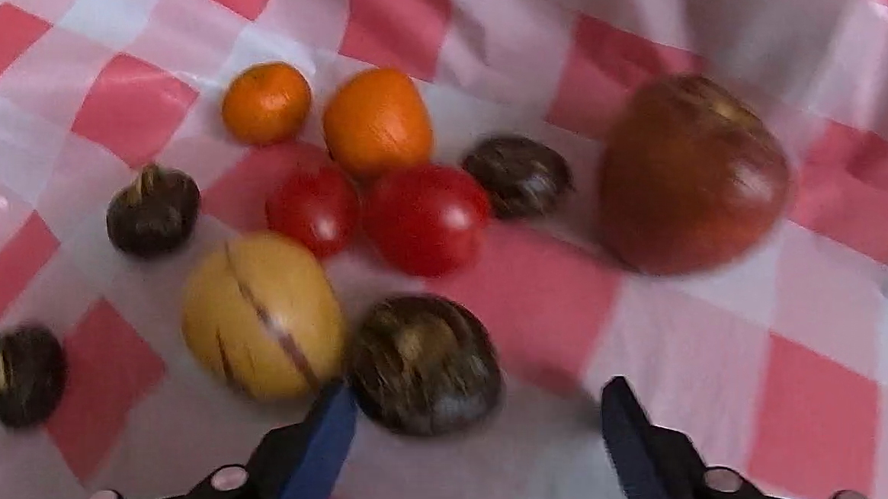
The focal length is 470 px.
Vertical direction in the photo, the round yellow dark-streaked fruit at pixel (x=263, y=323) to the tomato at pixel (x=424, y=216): up.
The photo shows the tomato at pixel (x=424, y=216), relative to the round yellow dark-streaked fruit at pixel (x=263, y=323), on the right.
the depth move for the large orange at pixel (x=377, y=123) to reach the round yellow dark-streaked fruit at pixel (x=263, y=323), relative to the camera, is closer
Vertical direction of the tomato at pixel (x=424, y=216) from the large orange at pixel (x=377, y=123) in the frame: down
